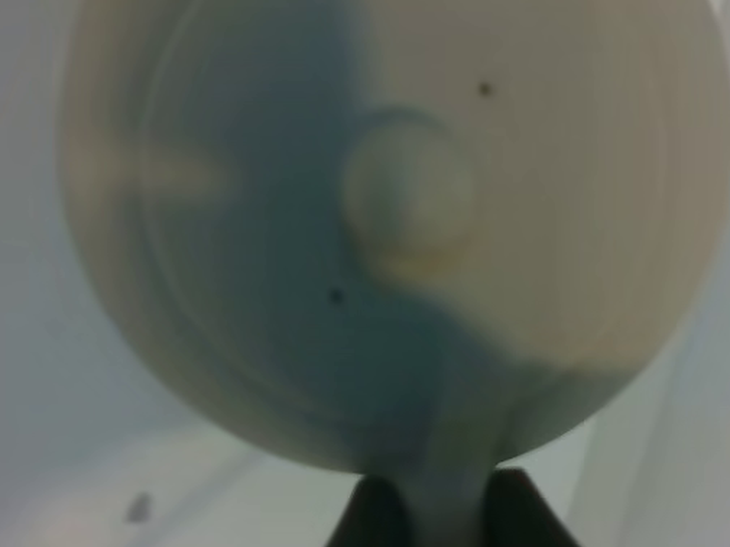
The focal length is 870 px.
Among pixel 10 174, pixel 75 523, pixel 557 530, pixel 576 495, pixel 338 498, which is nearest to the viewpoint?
pixel 557 530

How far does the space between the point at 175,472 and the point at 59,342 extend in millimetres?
49

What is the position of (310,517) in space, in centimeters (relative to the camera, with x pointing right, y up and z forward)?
(-1.5, -6.7, 24.0)

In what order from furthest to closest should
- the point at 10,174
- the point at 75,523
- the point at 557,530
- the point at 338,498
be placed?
1. the point at 338,498
2. the point at 75,523
3. the point at 10,174
4. the point at 557,530

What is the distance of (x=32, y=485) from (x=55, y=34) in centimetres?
8.9

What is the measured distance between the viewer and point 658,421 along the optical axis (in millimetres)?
378

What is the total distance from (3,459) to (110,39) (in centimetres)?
8.2

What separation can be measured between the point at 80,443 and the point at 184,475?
1.17 inches

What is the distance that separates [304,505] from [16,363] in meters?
0.099

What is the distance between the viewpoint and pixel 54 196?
153 millimetres

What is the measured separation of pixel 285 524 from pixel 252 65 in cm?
13.0

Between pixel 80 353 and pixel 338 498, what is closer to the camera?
pixel 80 353

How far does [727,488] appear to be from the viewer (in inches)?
14.40

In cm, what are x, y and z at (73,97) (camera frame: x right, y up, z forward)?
(-4.9, 2.9, 15.0)

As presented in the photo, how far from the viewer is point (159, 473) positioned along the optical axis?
0.197m

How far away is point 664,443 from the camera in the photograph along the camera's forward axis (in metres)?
0.379

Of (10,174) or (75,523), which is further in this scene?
(75,523)

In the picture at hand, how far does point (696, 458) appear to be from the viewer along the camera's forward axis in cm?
37.3

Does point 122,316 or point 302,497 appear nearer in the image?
point 122,316

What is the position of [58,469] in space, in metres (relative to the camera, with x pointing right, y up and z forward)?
(-0.062, -0.040, 0.180)

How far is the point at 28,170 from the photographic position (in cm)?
14.8

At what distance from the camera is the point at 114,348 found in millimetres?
175

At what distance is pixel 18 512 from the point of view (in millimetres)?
177
